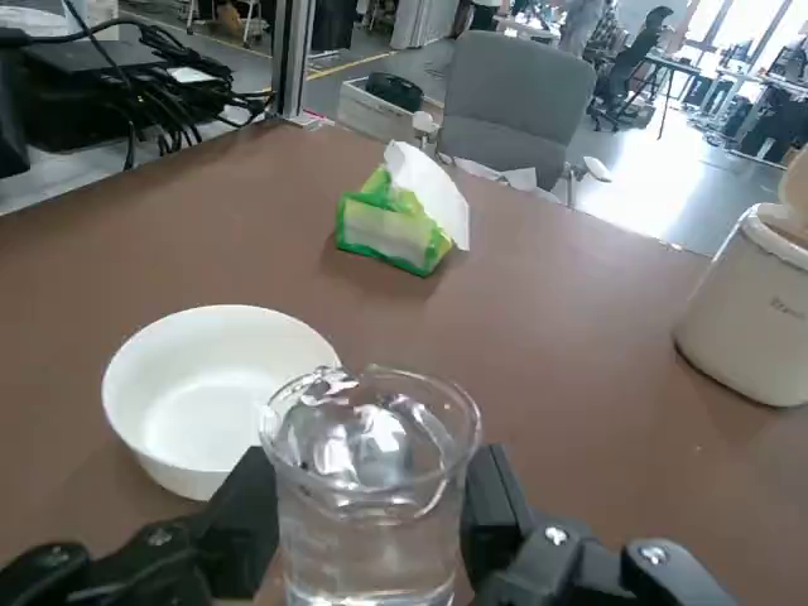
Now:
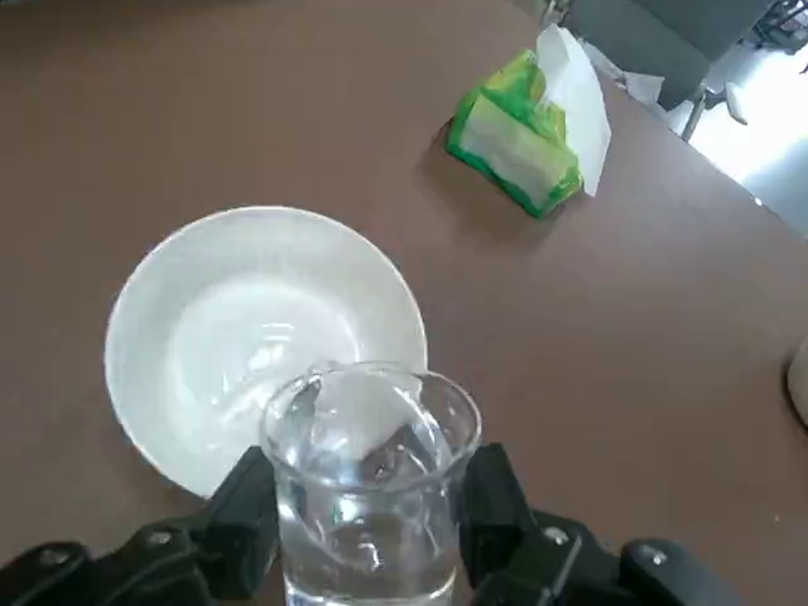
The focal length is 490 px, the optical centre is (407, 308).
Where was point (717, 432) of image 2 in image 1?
[624, 393]
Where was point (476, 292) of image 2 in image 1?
[384, 338]
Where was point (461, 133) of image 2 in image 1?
[343, 231]
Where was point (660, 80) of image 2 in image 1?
[532, 169]
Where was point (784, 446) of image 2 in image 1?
[688, 391]
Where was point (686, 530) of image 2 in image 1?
[614, 472]
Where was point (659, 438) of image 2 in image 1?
[572, 409]
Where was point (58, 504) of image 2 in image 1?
hidden
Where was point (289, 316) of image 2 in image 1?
[225, 382]
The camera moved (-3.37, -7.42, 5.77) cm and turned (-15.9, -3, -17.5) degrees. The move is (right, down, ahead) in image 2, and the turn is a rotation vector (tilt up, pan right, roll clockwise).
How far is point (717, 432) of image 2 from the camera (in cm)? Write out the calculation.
Match in image 1: (624, 393)
Lens distortion: small
Corrected for the turn = (624, 393) rotated by (15.9, 3, 17.5) degrees = (633, 324)
Shift in y = 324 - 432 = -108 px
Pixels from centre = 324 - 308 = 16 px
Depth = (focal length × move down - pixels from centre × move ahead) / shift = (490 × (-7.42) - 16 × 5.77) / (-108) = (-3635.8 - 92.32) / (-108) = -3728.12 / (-108) = 34.5 cm
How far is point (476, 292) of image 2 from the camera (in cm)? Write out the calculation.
Match in image 1: (384, 338)
Lens distortion: small
Corrected for the turn = (384, 338) rotated by (15.9, 3, 17.5) degrees = (422, 198)
Shift in y = 198 - 292 = -94 px
Pixels from centre = 198 - 308 = -110 px
Depth = (focal length × move down - pixels from centre × move ahead) / shift = (490 × (-7.42) - (-110) × 5.77) / (-94) = (-3635.8 - (-634.7)) / (-94) = -3001.1 / (-94) = 31.9 cm
